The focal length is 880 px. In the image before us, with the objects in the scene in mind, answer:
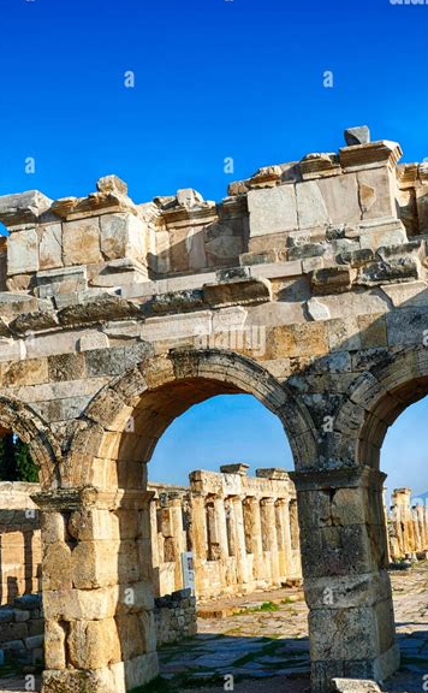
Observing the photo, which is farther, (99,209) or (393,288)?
(99,209)

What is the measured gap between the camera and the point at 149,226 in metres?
11.8

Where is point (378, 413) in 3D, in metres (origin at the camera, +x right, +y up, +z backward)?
(1.75, -0.71, -9.40)

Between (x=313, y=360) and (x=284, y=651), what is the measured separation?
4.90 metres

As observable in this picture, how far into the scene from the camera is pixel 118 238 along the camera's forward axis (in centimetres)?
1116

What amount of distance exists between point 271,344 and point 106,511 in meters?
2.67

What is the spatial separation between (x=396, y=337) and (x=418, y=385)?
2.26ft

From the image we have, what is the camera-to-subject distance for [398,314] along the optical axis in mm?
9182

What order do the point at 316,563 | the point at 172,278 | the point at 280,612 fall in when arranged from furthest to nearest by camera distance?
the point at 280,612, the point at 172,278, the point at 316,563

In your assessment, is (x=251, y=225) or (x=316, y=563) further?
(x=251, y=225)

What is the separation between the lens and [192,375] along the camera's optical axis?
966cm

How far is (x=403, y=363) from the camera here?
8989 mm

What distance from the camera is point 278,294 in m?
9.73

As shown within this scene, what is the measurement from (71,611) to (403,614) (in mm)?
7978

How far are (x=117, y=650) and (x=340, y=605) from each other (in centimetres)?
266

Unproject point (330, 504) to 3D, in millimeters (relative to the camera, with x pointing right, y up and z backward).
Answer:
(1189, -1620, -8996)

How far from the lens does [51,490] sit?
9.87 m

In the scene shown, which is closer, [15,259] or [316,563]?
[316,563]

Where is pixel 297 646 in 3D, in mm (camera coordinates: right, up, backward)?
(1187, -4261, -12430)

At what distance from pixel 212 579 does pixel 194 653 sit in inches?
346

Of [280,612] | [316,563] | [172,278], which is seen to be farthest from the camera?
[280,612]

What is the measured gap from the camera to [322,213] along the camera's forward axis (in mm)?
10774

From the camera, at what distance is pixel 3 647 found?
42.2 ft
